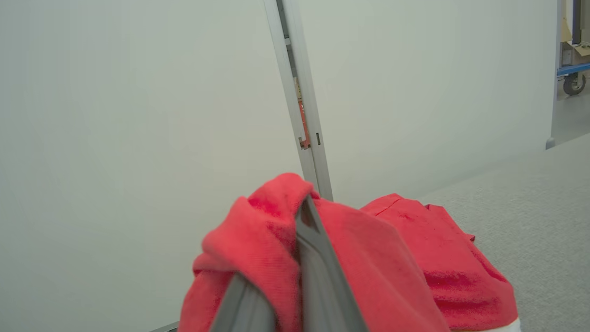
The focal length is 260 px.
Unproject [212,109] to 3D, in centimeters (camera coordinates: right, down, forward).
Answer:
(-20.6, -14.1, 63.4)

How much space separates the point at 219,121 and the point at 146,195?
0.268 metres

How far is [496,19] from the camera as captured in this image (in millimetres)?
791

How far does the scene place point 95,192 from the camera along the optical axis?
23.42 inches

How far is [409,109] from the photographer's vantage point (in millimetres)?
782

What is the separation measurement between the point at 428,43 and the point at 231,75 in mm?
561

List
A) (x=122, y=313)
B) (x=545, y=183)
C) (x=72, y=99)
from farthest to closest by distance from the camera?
(x=122, y=313) > (x=72, y=99) > (x=545, y=183)

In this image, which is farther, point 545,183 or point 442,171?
point 442,171

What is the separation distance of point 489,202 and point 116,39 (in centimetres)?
79.5

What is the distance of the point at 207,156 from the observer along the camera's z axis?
25.83 inches

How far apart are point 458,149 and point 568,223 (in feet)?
1.814

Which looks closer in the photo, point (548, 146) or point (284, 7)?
point (284, 7)

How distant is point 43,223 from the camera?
1.884 ft

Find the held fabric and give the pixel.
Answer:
(254, 247)

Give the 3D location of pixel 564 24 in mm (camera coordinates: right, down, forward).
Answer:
(942, -497, 898)

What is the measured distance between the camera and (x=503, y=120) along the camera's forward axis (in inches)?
34.91

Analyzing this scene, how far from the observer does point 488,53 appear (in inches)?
31.92

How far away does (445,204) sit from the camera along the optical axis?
47.1cm
